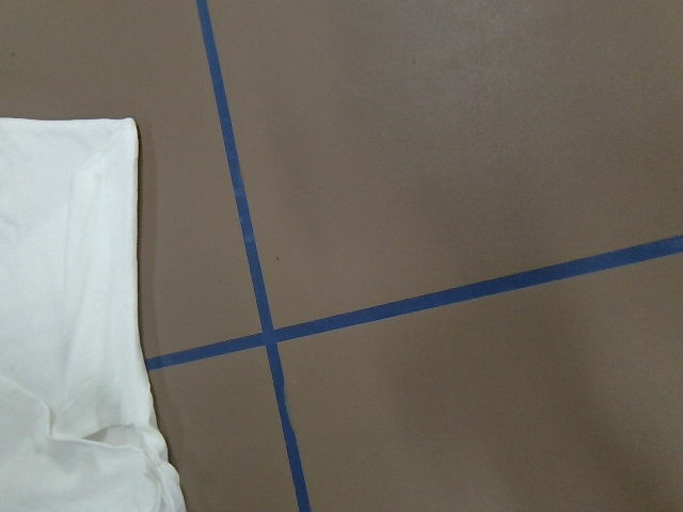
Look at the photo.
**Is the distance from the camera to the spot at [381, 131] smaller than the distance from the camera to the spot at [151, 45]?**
Yes.

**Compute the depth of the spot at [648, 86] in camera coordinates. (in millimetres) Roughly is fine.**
Roughly 300 millimeters.

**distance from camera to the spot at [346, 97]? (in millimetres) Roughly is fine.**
Roughly 364 millimeters.

